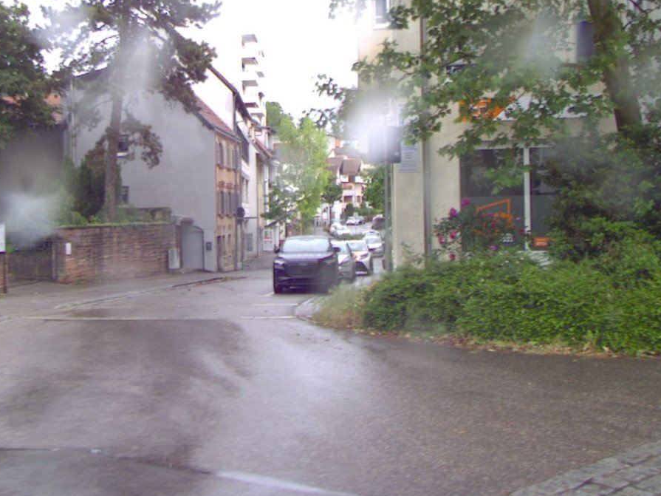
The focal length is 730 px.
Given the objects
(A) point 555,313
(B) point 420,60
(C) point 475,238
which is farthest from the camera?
(C) point 475,238

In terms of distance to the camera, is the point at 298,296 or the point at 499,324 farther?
the point at 298,296

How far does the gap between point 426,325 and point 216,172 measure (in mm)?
26989

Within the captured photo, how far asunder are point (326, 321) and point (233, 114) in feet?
106

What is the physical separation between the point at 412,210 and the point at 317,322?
6.50 metres

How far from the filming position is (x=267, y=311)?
46.1 ft

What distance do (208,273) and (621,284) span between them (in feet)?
83.2

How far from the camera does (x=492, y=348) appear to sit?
9399 mm

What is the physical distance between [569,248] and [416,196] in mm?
7158

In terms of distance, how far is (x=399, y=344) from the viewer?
381 inches

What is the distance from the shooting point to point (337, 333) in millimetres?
11584

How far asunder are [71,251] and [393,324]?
16178 millimetres

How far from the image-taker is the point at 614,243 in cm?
1033

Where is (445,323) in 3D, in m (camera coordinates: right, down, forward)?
(1.52, 0.97, 10.36)

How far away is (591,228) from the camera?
10.7 metres

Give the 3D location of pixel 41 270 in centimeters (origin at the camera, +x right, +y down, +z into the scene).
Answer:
(-1006, 79, 2450)

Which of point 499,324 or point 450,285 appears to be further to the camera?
point 450,285

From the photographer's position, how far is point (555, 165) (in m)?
10.9

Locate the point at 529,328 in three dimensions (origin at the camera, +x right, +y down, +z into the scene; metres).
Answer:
(2.43, 0.96, 9.71)

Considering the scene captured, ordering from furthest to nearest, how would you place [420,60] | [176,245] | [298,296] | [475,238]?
1. [176,245]
2. [298,296]
3. [475,238]
4. [420,60]

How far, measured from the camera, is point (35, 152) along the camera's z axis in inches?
1399

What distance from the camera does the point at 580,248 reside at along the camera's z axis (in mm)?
10861
